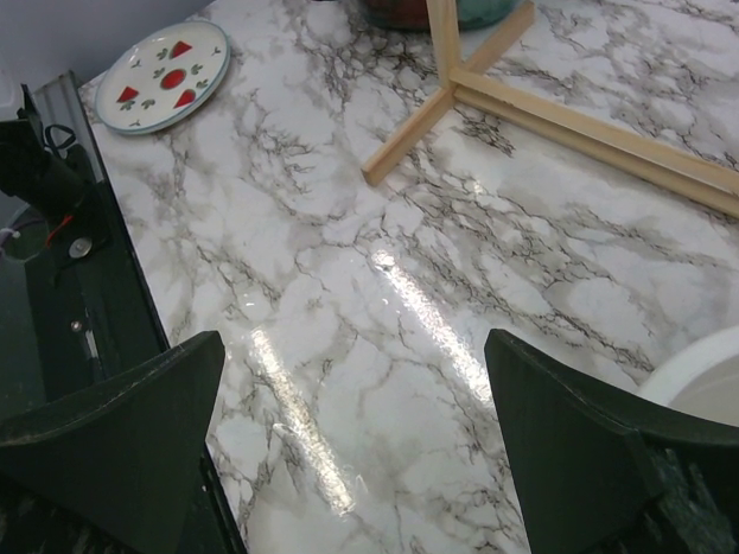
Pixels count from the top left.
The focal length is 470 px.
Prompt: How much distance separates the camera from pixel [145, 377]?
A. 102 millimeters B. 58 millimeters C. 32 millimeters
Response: A

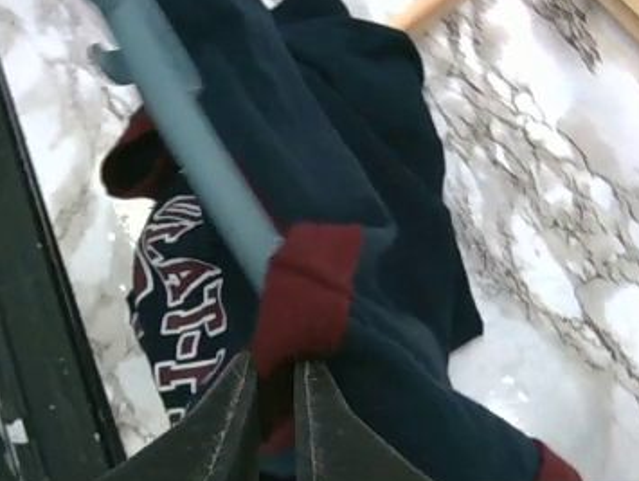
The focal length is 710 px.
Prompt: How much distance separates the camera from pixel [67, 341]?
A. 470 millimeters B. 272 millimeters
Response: A

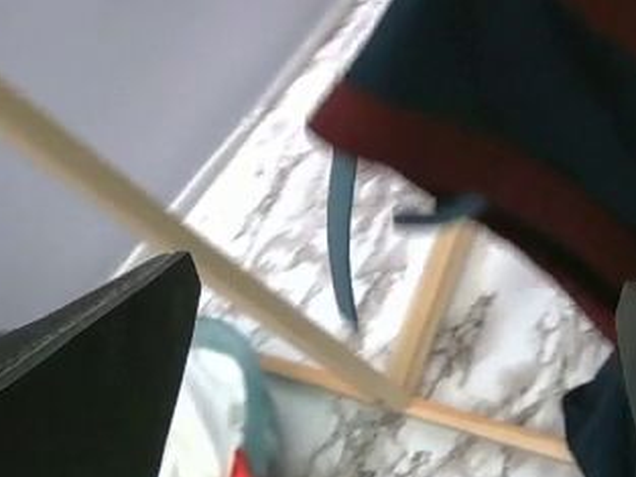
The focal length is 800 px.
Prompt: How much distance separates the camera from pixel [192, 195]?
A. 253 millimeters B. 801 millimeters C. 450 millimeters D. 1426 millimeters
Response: B

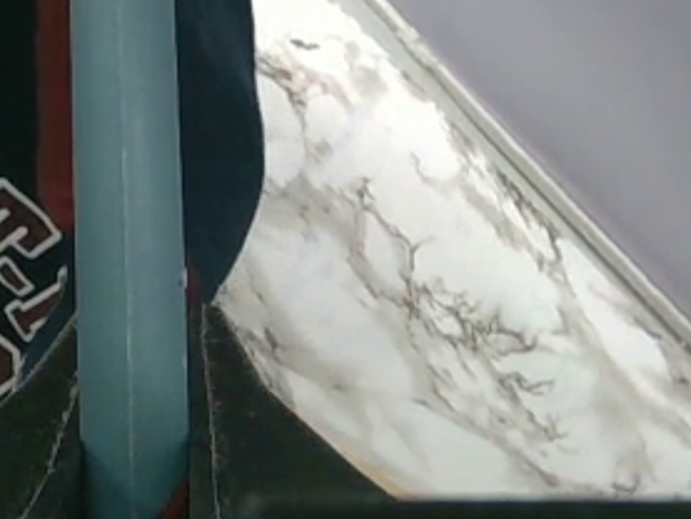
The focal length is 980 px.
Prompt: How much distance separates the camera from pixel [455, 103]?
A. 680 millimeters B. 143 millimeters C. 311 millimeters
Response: A

